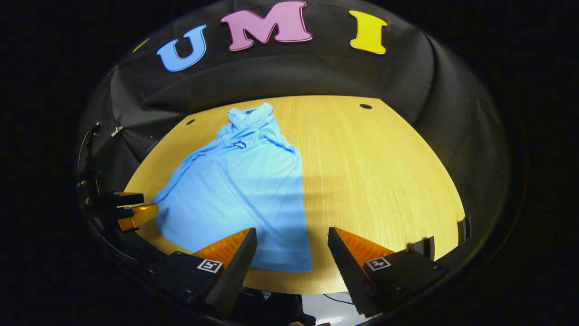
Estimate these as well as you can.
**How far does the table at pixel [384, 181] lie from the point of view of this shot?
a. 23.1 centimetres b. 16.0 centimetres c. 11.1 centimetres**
a

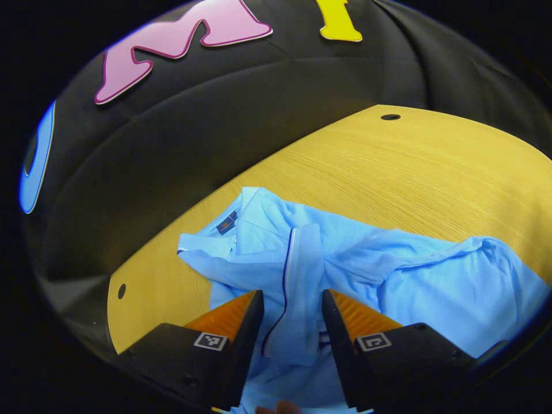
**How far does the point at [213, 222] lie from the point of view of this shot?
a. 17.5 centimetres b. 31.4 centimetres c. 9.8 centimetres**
b

